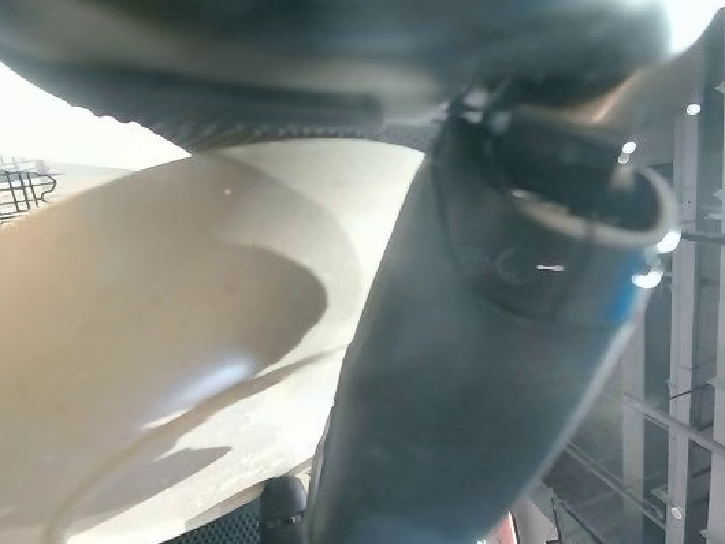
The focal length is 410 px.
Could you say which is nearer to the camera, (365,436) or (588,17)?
(588,17)

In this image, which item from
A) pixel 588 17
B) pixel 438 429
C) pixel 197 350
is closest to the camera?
pixel 588 17

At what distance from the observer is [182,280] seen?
0.09 meters

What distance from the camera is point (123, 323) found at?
8.9 centimetres

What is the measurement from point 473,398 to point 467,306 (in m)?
0.02

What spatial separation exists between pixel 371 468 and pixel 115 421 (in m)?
0.06

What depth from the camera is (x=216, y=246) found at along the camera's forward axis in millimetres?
88

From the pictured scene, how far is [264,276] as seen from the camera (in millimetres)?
91

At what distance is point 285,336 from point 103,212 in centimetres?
4.8

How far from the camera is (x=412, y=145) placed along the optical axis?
75 millimetres

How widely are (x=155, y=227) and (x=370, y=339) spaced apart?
5.1 cm

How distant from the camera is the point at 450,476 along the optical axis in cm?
7.5

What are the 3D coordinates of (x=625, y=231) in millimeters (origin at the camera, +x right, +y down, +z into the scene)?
(33, -5, 52)

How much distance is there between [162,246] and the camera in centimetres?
8.6

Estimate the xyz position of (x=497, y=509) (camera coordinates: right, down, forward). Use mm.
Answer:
(26, 45, 79)

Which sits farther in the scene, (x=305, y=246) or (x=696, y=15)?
(x=305, y=246)

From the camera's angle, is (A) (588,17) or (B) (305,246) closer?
(A) (588,17)

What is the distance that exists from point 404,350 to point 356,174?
35 mm

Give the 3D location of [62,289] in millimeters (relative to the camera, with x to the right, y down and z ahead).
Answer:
(-60, 3, 83)

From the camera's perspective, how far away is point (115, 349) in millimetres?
89

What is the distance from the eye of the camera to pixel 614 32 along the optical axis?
4.6 centimetres

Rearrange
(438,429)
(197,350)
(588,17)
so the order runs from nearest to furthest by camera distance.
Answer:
(588,17)
(438,429)
(197,350)

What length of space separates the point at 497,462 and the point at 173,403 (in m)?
0.07
